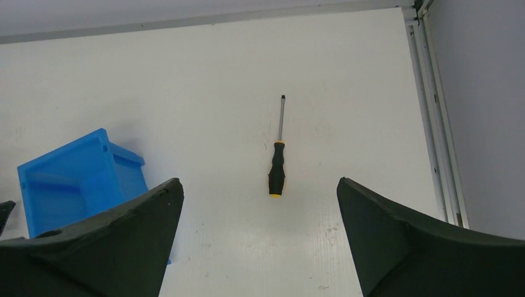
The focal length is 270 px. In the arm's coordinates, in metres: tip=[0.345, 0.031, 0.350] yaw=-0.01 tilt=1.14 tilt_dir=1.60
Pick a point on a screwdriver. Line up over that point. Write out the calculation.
Screwdriver: at (277, 156)
Going straight down, the gripper lands at: (282, 207)
Gap right in the image ≈ -0.006 m
Gap up in the image ≈ 0.088 m
Image right, in the arm's axes = (cos(yaw), sin(yaw)) = (cos(-0.01), sin(-0.01)) = (1.000, -0.010)
Image up, in the arm's axes = (-sin(yaw), cos(yaw)) = (0.010, 1.000)
Move = gap right · image right + gap up · image up = -0.006 · (1.000, -0.010) + 0.088 · (0.010, 1.000) = (-0.005, 0.088) m
New position = tip + move = (0.345, 0.031) + (-0.005, 0.088) = (0.340, 0.119) m
Length of the move = √((-0.005)² + 0.088²) = 0.088 m
Lined up before moving (within 0.02 m)? 0.088 ≥ 0.02, so no
